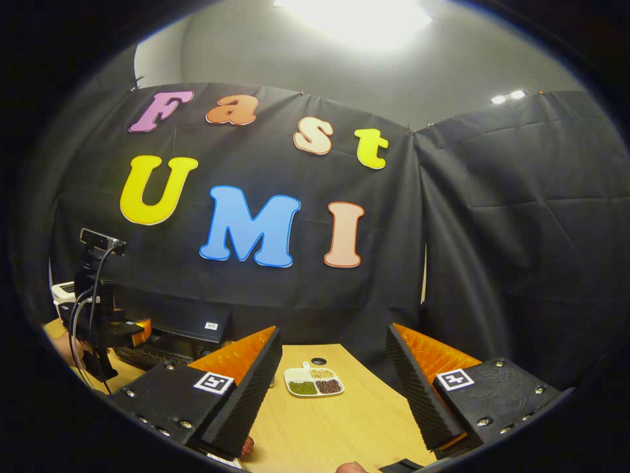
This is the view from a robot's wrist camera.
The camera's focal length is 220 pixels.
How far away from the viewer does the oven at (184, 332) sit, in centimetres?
Around 35.4 centimetres.
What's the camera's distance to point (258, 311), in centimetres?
Around 70.5 centimetres.
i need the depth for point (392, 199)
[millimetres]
Around 909 millimetres.
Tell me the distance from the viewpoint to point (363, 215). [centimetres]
Around 86.1 centimetres.
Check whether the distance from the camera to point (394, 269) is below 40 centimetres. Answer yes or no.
No.
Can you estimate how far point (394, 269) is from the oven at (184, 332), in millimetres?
Around 802 millimetres.
